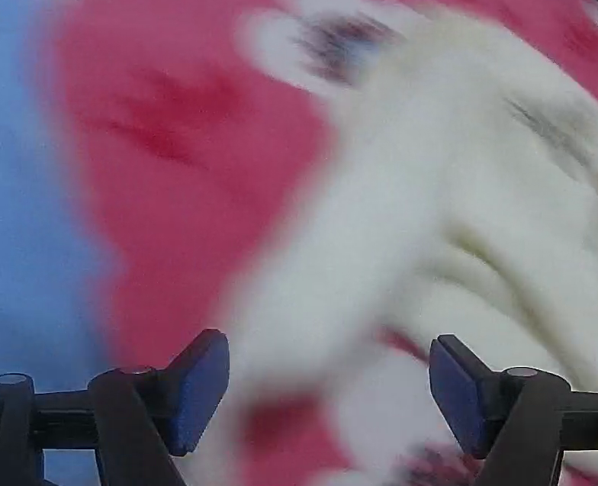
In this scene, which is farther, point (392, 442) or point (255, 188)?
point (255, 188)

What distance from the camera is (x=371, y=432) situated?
0.363m

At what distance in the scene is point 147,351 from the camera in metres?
0.353

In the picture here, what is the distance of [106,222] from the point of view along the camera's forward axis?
392 mm

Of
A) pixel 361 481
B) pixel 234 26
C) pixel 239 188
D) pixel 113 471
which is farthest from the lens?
pixel 234 26

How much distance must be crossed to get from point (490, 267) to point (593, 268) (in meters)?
0.114

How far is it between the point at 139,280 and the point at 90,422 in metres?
0.294

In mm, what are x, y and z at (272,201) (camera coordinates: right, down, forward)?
(-20, -32, 443)

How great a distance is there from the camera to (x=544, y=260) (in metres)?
0.469

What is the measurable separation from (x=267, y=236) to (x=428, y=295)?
130mm

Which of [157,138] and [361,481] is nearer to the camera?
[361,481]

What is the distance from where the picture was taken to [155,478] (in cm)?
7.1

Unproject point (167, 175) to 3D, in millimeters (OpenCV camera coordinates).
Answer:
(-101, -51, 428)

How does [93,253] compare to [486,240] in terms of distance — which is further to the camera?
[486,240]

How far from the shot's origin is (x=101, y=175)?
1.345ft

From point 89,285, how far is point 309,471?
0.183 meters

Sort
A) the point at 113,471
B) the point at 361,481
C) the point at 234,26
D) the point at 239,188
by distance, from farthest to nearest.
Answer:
the point at 234,26, the point at 239,188, the point at 361,481, the point at 113,471

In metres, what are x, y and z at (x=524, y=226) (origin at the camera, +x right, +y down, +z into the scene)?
(0.200, -0.013, 0.483)

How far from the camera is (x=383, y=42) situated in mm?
590

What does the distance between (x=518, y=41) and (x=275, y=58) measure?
0.999ft

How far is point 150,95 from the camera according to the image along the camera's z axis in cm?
46.3

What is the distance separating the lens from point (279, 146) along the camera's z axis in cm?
47.4

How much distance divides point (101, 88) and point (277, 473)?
334 millimetres
